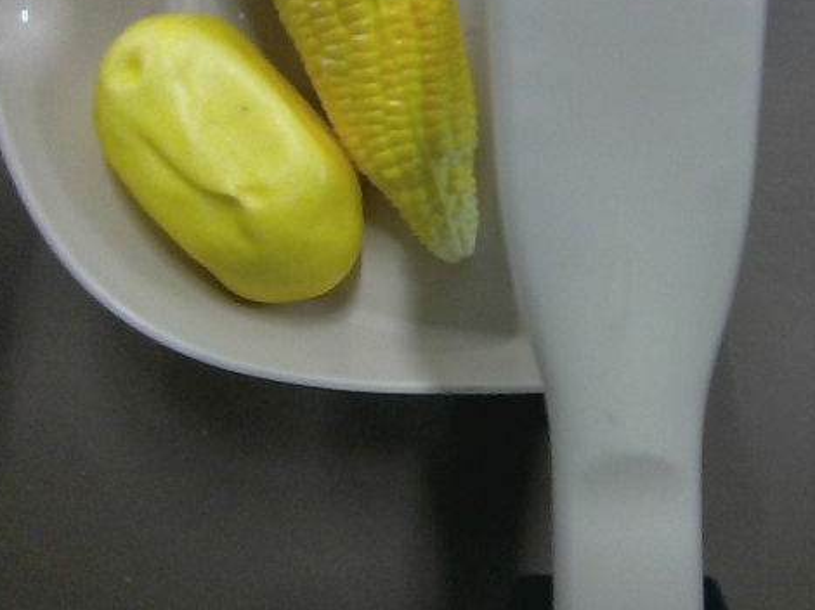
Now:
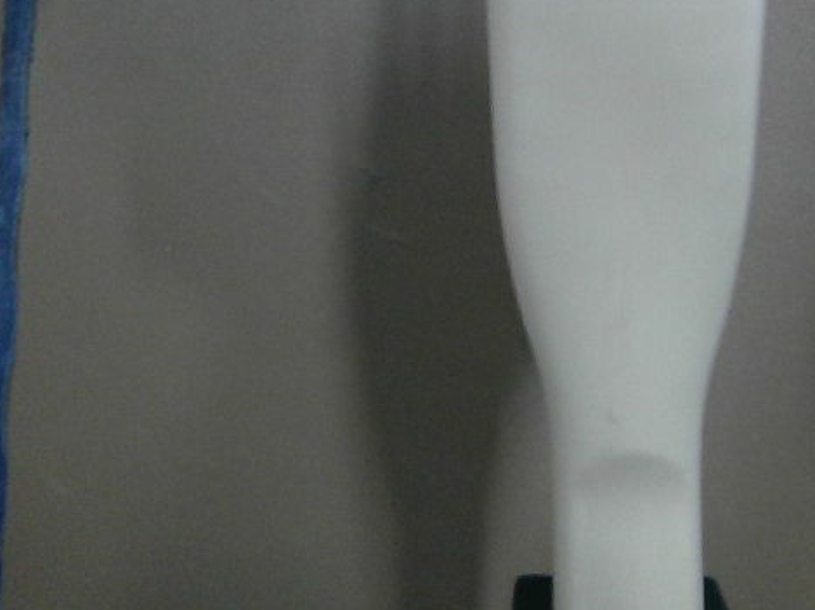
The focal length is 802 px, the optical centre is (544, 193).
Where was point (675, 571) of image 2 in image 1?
moved
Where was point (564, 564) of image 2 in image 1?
moved
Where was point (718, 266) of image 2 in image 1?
moved
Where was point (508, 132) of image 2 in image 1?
moved
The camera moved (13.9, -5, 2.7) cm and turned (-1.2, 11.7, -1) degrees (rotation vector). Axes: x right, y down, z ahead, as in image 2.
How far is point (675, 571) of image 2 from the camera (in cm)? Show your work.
Match in image 1: it moved, so can't triangulate
Depth by eye ≈ 13.0 cm
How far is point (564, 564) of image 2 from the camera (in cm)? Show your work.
Match in image 1: it moved, so can't triangulate
Depth by eye ≈ 13.2 cm
